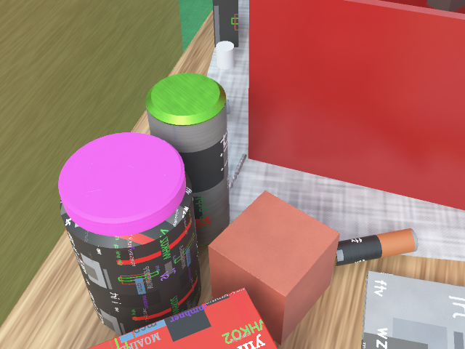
Euclidean the cube seen at (275, 262)–the jar seen at (132, 228) = 102 mm
farthest of the cap seen at (224, 54) and the cube seen at (275, 262) = The cap
front-most of the jar seen at (132, 228), the battery seen at (375, 246) = The jar
the surface at (341, 115) z-depth = 452 mm
depth reading for the surface at (447, 278) = 432 mm
distance from the cap seen at (224, 54) to the surface at (324, 323) = 313 mm
the surface at (265, 123) depth estimate = 485 mm
